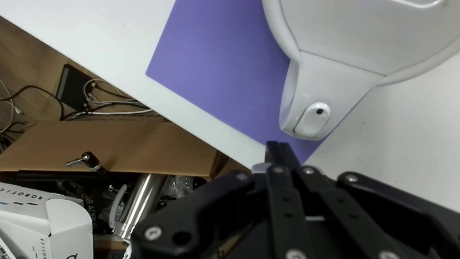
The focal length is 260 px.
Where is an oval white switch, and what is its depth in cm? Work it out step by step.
Position in the image: (312, 121)
Edge pixels: (302, 114), (322, 127)
Span in the image = √((322 - 302)² + (127 - 114)²) = 24 px
Real span ≈ 1.6 cm
Distance = focal length × real span / span in the image = 260 × 1.6 / 24 = 17.3 cm
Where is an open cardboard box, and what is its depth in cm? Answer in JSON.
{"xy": [122, 144], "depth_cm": 86.7}
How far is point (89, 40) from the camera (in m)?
0.353
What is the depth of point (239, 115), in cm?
36.8
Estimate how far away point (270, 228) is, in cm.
8.6
